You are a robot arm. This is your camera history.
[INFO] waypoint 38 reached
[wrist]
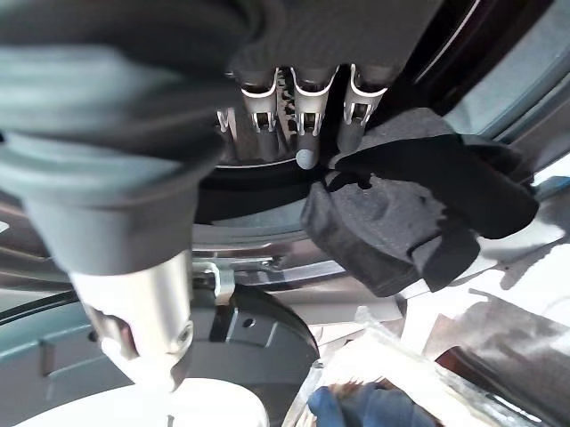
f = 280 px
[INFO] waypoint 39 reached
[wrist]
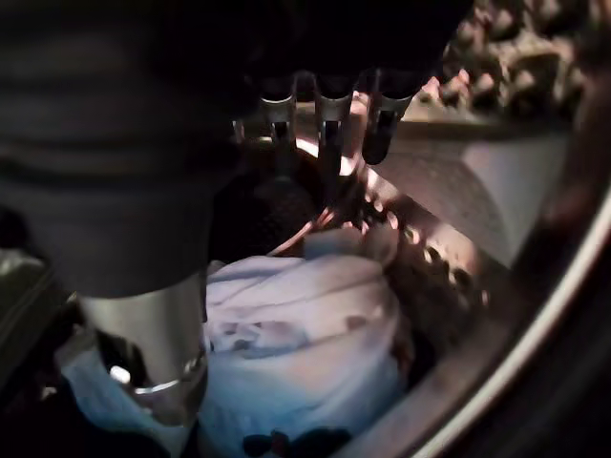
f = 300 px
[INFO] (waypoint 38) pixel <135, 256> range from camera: 63mm
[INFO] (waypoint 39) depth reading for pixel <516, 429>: 99mm
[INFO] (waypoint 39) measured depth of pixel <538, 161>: 121mm
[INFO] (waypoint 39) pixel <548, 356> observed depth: 96mm
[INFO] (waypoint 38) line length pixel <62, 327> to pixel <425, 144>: 249mm
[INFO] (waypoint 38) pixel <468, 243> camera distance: 170mm
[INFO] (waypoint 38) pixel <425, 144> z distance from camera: 167mm
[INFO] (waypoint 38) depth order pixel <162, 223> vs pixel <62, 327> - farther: pixel <62, 327>
